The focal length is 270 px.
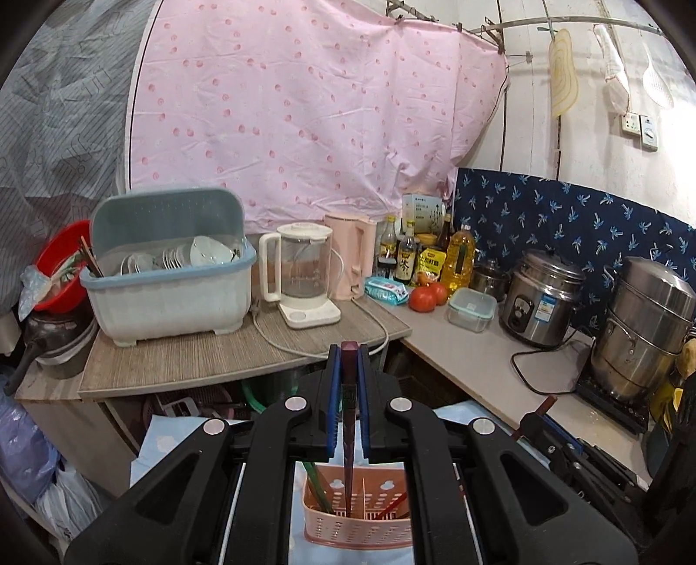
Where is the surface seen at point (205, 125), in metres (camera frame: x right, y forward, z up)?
(-0.386, 0.558, 0.424)

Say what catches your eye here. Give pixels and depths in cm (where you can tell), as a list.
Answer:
- wooden counter [195,352]: 48.7 cm
- pink perforated utensil basket [356,527]
- pink kettle [352,256]: 74.5 cm
- dish rack [169,270]
- rice cooker [539,299]: 61.7 cm
- glass kettle [299,279]

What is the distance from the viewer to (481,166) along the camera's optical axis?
109.3 centimetres

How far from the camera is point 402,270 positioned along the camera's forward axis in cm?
100.8

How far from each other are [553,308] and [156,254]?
1111 millimetres

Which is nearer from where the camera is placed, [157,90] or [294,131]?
[157,90]

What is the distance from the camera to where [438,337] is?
2.323ft

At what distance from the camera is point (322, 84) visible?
2.186ft

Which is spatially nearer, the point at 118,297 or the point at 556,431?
the point at 556,431

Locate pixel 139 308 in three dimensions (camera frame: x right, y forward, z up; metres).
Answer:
(-0.417, 0.414, -0.053)

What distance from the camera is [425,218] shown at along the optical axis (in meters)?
1.128

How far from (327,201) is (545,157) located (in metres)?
0.938

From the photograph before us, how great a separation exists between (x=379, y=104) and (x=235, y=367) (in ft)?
3.101

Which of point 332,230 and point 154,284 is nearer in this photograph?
point 154,284

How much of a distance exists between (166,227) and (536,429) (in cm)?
80.5

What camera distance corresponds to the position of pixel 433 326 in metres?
0.759

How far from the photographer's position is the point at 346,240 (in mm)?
726

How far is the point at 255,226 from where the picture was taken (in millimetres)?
758
